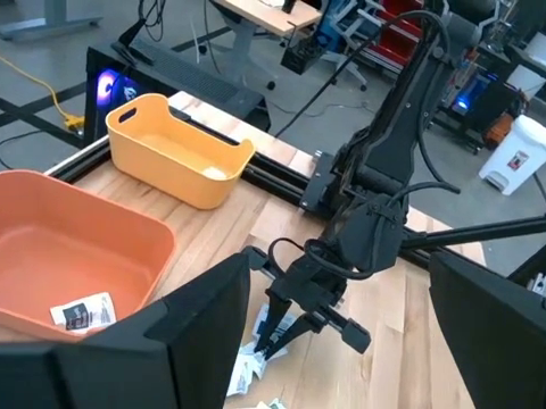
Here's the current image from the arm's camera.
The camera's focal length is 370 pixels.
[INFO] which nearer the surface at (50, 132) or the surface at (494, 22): The surface at (494, 22)
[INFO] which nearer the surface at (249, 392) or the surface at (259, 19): The surface at (249, 392)
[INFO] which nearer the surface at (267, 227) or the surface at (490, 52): The surface at (267, 227)
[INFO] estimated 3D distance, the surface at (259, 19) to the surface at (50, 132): 1.12 meters
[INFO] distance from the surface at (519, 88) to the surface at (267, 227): 3.94 meters
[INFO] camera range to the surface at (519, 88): 3.43 meters
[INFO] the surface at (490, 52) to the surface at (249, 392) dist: 3.85 meters
